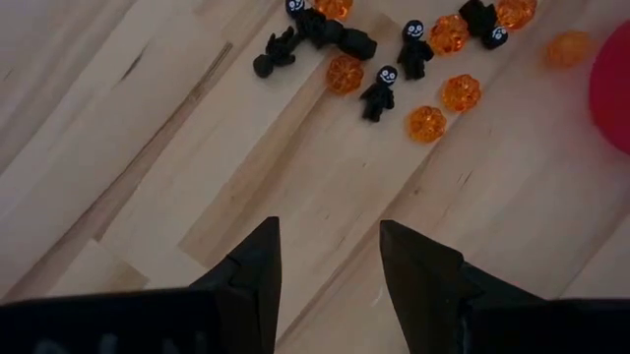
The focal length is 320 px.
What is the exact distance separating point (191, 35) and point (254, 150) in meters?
0.08

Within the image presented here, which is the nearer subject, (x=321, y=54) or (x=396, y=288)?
(x=396, y=288)

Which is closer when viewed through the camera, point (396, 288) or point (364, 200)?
point (396, 288)

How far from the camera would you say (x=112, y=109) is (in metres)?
0.20

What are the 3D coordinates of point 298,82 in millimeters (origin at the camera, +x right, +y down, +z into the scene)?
(-12, -63, 203)

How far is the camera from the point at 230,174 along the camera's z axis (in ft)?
0.67

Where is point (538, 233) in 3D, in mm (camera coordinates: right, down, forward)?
(155, 37, 220)

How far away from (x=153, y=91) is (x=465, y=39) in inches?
7.93

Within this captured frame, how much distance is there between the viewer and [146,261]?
8.06 inches

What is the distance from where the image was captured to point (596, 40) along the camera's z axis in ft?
0.70

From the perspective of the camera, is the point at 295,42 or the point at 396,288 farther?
the point at 295,42

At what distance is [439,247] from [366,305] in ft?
0.50

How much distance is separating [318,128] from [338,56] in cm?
4.7

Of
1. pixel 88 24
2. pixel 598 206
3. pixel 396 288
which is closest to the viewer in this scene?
pixel 396 288

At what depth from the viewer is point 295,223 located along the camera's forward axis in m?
0.21

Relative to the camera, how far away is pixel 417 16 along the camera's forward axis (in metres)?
0.20

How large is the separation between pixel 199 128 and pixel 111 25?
0.269ft

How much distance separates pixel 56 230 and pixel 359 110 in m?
0.21

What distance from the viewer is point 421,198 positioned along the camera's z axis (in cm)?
21.3

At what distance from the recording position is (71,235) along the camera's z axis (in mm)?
201

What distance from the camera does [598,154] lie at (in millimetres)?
219

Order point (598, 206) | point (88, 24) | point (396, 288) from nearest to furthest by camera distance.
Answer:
point (396, 288) < point (88, 24) < point (598, 206)

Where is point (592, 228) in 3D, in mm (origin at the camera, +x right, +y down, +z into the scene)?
(194, 34, 222)
